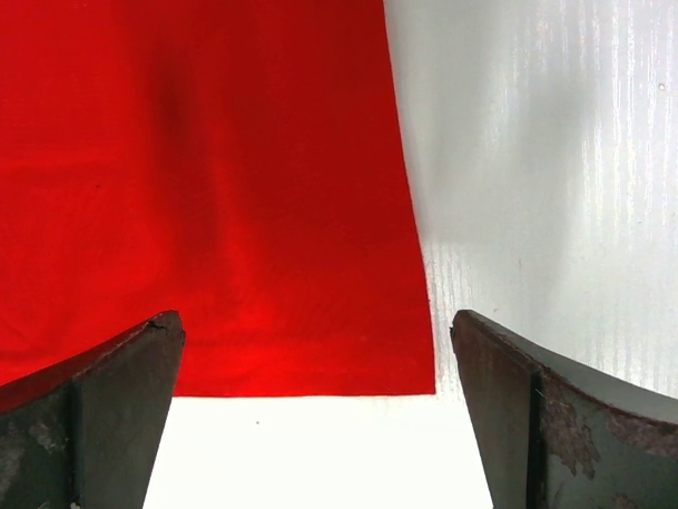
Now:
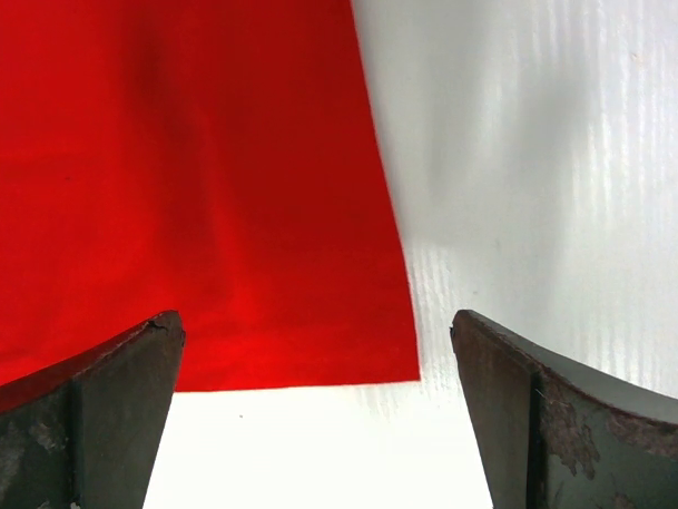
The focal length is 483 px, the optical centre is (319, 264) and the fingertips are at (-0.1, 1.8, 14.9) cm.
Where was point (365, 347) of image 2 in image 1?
[382, 358]
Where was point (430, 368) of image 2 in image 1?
[447, 381]
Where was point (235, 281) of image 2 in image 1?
[250, 288]
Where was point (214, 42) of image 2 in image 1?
[242, 53]
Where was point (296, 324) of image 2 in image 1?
[313, 333]
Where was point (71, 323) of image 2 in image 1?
[91, 326]
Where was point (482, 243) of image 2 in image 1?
[491, 246]
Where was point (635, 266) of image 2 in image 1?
[640, 271]
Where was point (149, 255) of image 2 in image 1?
[168, 262]
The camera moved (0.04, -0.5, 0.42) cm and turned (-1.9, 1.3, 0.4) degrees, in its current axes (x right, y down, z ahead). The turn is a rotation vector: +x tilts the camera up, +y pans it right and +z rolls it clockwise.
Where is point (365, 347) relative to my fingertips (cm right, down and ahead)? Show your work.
Match in image 1: (382, 358)
Lens distortion: small
Corrected for the turn = (382, 358) rotated by (1.9, -1.3, -0.4) degrees = (371, 341)
Disparity in x = 371 - 365 = 6 px, too small to triangulate
Depth: about 19.4 cm
Right of the camera = (x - centre x) * depth / focal length = (365 - 319) * 19.4 / 483 = 1.8 cm
Down from the camera = (y - centre y) * depth / focal length = (347 - 264) * 19.4 / 483 = 3.3 cm
From the fingertips = (right, down, depth) - fingertips = (1.8, 3.3, 19.4) - (-0.1, 1.8, 14.9) = (1.9, 1.5, 4.5) cm
Would the fingertips close on that exact spot? no
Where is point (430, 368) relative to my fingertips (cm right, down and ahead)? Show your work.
Match in image 1: (447, 381)
Lens distortion: small
Corrected for the turn = (447, 381) rotated by (1.9, -1.3, -0.4) degrees = (435, 363)
Disparity in x = 435 - 430 = 5 px, too small to triangulate
Depth: about 19.9 cm
Right of the camera = (x - centre x) * depth / focal length = (430 - 319) * 19.9 / 483 = 4.6 cm
Down from the camera = (y - centre y) * depth / focal length = (368 - 264) * 19.9 / 483 = 4.3 cm
From the fingertips = (right, down, depth) - fingertips = (4.6, 4.3, 19.9) - (-0.1, 1.8, 14.9) = (4.7, 2.5, 5.0) cm
Would the fingertips close on that exact spot? no
